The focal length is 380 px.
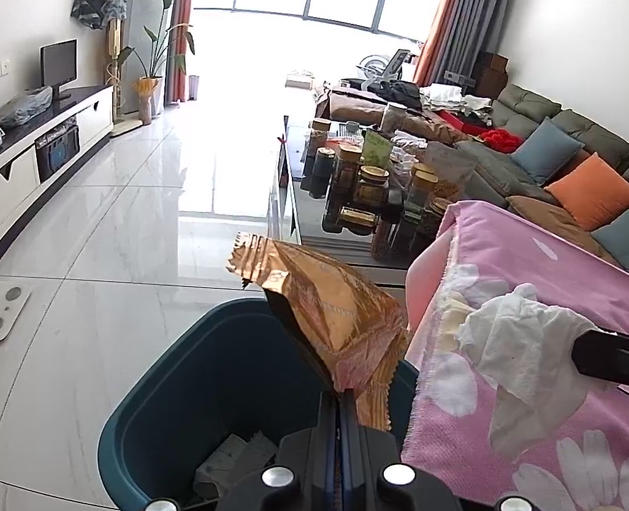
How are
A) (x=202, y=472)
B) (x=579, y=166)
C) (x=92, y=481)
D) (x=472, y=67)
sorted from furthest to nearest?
(x=472, y=67) → (x=579, y=166) → (x=92, y=481) → (x=202, y=472)

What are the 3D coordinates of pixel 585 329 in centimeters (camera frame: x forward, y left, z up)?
(12.4, -11.1, -2.7)

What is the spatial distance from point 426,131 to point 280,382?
2.19 meters

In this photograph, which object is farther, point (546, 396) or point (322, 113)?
point (322, 113)

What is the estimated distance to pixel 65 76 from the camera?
6.008 ft

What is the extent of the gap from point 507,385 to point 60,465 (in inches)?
38.89

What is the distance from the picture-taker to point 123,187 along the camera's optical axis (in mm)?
1802

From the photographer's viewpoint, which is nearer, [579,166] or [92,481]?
[92,481]

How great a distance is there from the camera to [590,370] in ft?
0.39

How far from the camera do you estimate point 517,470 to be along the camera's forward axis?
15.1cm

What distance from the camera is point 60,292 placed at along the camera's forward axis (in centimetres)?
112.4

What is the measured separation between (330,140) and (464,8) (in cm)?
273.1

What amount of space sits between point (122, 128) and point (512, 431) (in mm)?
2919

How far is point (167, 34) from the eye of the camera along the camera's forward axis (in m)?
2.53

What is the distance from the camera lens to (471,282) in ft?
0.92

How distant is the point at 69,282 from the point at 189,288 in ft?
1.54

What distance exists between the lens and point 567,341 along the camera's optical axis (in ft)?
0.40

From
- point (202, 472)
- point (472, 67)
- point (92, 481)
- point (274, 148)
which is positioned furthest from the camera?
point (472, 67)

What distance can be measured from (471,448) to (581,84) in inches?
113.44

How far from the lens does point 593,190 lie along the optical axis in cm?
149.1

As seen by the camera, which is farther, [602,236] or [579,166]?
[579,166]

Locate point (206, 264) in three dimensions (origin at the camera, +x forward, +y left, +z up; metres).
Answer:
(1.397, 0.411, -0.030)

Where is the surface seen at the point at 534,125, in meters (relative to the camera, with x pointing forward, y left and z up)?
(2.122, -1.448, 0.922)
